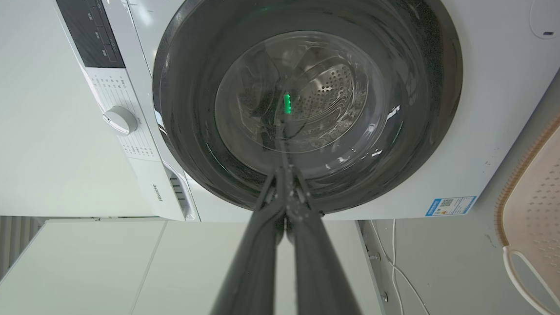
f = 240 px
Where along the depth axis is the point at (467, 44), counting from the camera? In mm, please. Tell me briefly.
Maybe 374 millimeters.

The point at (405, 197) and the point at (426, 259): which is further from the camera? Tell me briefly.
The more distant is the point at (426, 259).

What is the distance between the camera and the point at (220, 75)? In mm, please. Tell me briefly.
I'd say 361 millimeters.

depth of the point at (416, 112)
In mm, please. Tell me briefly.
I'd estimate 392 millimeters.

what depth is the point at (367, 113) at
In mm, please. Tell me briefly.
The depth is 437 millimeters.

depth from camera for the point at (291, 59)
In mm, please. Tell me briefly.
Its depth is about 378 millimeters.

